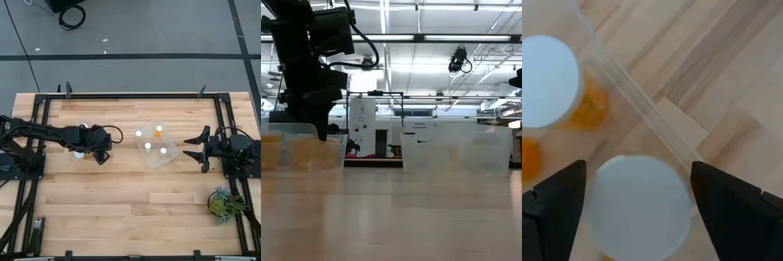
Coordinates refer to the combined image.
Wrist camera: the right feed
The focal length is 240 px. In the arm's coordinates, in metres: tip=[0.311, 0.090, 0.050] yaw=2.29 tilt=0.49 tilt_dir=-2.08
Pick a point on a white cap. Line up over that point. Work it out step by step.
White cap: at (597, 209)
Going straight down, the gripper lands at: (642, 173)
Gap right in the image ≈ -0.016 m
Gap up in the image ≈ -0.014 m
Image right, in the arm's axes = (cos(yaw), sin(yaw)) = (cos(2.29), sin(2.29)) = (-0.659, 0.752)
Image up, in the arm's axes = (-sin(yaw), cos(yaw)) = (-0.752, -0.659)
Move = gap right × image right + gap up × image up = -0.016 × (-0.659, 0.752) + (-0.014) × (-0.752, -0.659) = (0.021, -0.003) m
New position = tip + move = (0.311, 0.090) + (0.021, -0.003) = (0.332, 0.087) m
Length of the move = √(0.021² + (-0.003)²) = 0.021 m
Lined up before the move (within 0.02 m)? 0.021 ≥ 0.02, so no
